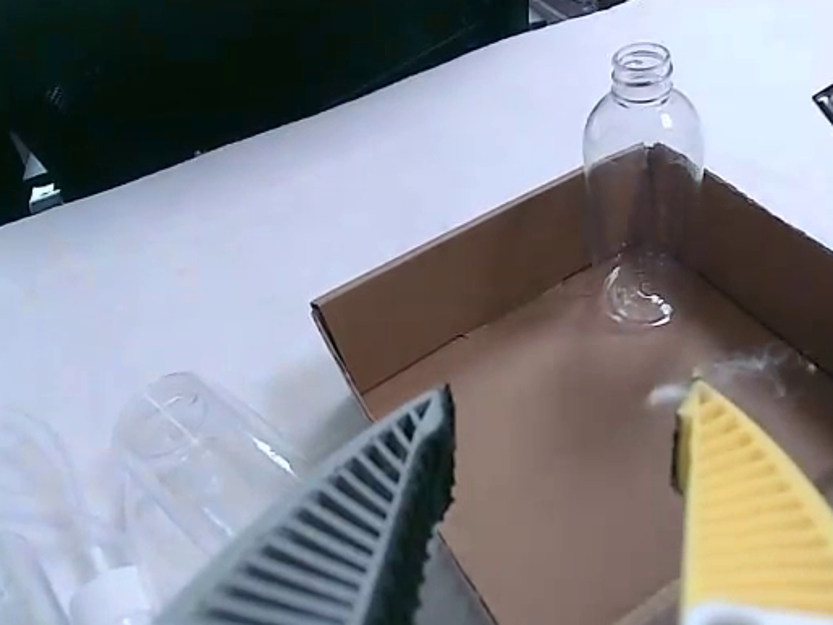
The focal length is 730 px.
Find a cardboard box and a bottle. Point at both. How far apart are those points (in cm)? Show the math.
Cardboard box: at (560, 530), depth ≈ 24.6 cm
Bottle: at (642, 136), depth ≈ 24.9 cm
Difference in the image plane ≈ 13.6 cm
Depth difference = 24.9 - 24.6 = 0.3 cm
Total distance = √(difference in the image plane² + depth difference²) = √(13.6² + 0.3²) = 13.6 cm
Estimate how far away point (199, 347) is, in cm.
33.4
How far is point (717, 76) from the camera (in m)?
0.444
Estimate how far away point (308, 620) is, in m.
0.079
